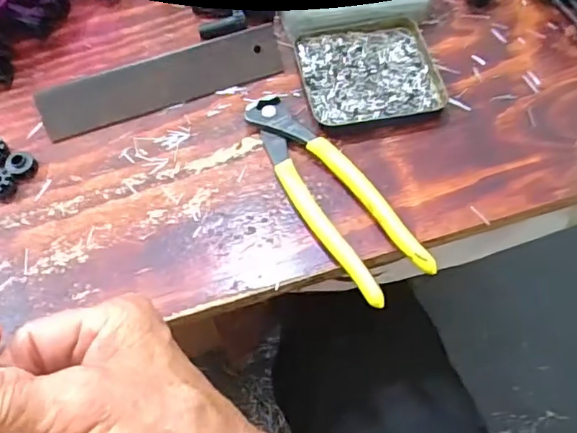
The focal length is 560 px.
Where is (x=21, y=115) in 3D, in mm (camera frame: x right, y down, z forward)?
(-197, -75, 416)

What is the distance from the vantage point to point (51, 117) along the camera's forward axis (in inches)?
15.51

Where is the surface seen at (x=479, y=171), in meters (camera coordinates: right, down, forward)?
(0.128, -0.030, 0.376)

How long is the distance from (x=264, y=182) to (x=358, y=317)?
151mm

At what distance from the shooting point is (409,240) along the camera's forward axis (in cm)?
33.6

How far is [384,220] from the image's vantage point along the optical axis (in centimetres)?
34.4

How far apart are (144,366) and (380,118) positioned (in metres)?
0.243

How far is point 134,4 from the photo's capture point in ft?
1.558

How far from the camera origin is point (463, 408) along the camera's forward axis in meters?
0.415

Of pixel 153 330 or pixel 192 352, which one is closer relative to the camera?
pixel 153 330

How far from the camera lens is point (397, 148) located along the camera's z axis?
15.13 inches

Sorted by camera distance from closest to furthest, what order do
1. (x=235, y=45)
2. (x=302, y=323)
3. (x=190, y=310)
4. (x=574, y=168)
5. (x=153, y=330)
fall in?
(x=153, y=330) → (x=190, y=310) → (x=574, y=168) → (x=235, y=45) → (x=302, y=323)

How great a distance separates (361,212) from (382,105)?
0.086 meters

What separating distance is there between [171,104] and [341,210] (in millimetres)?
151

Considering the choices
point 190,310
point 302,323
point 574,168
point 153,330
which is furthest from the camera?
point 302,323

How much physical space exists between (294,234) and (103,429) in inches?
7.15

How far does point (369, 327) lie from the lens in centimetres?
44.9

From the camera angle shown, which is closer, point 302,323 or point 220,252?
point 220,252

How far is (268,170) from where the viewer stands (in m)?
0.379

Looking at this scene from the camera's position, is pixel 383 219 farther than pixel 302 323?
No

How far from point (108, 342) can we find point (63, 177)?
19.0 cm

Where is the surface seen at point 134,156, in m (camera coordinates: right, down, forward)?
(-0.107, -0.041, 0.391)

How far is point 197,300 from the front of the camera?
33.7 cm
